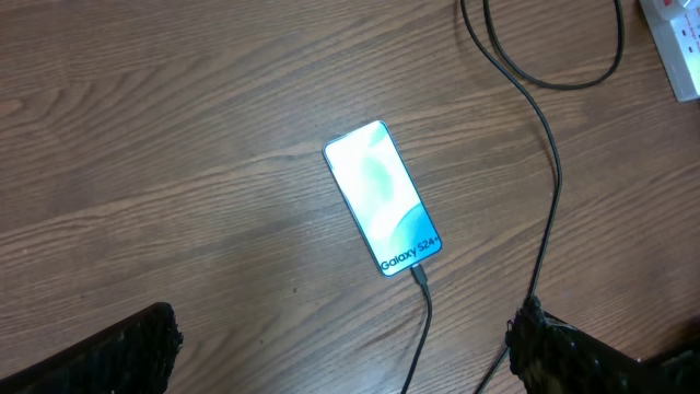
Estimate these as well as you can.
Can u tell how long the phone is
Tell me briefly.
158 mm or so.

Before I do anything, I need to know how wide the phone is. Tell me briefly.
About 73 mm.

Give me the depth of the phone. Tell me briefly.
It's roughly 384 mm from the lens.

